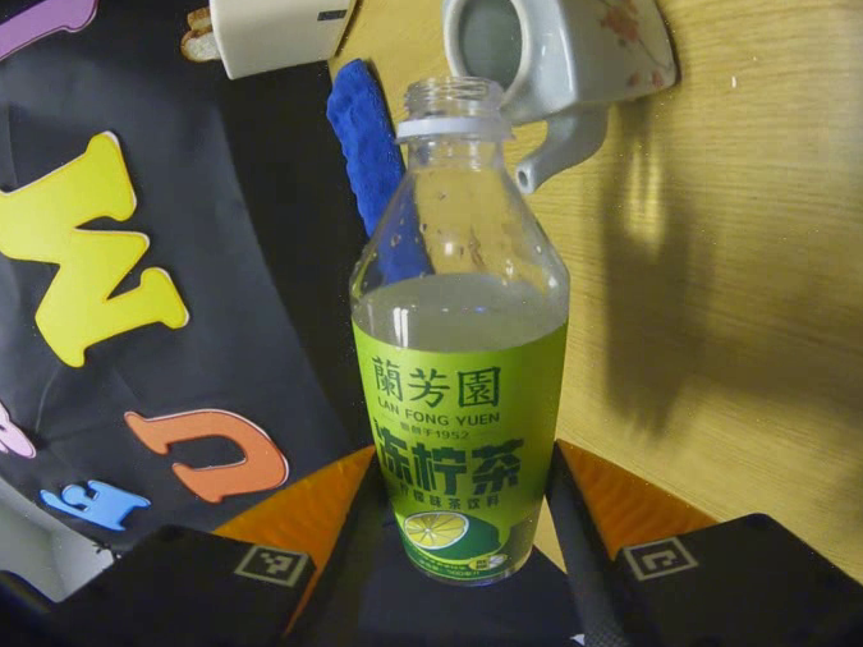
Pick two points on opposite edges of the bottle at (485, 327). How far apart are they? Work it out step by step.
Physical span ≈ 5.3 cm
Edge pixels: (356, 342), (567, 319)
Apparent span = √((567 − 356)² + (342 − 319)²) = 212 px
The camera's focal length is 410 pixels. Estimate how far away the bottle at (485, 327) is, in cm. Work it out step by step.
Distance = focal length × physical span ÷ apparent span = 410 × 5.3 ÷ 212 = 10.2 cm
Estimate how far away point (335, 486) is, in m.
0.11
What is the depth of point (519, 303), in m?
0.09
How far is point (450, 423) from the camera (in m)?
0.10
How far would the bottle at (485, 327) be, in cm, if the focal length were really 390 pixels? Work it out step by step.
Distance = focal length × physical span ÷ apparent span = 390 × 5.3 ÷ 212 = 9.8 cm
